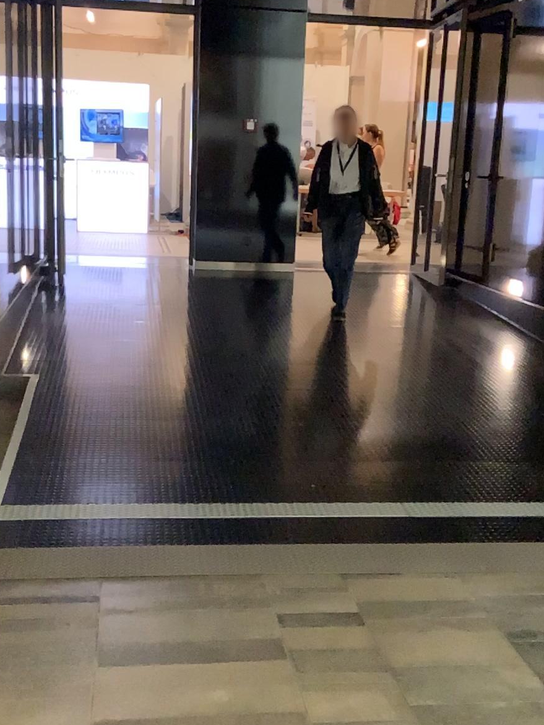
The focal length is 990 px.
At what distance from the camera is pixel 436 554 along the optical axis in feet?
13.2

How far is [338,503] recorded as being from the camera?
14.5 feet

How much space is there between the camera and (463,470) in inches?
191

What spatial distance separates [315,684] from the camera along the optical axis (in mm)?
2947

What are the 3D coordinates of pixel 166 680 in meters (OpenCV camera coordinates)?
(-0.31, 0.94, 2.94)

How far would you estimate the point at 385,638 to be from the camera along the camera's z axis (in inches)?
129

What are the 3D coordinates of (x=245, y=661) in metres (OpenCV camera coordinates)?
(-0.08, 0.93, 3.07)

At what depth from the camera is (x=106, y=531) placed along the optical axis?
403 cm

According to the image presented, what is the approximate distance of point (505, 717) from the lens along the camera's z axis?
9.25 feet

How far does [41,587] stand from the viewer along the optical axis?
3.53 meters

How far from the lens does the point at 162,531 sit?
4069 millimetres
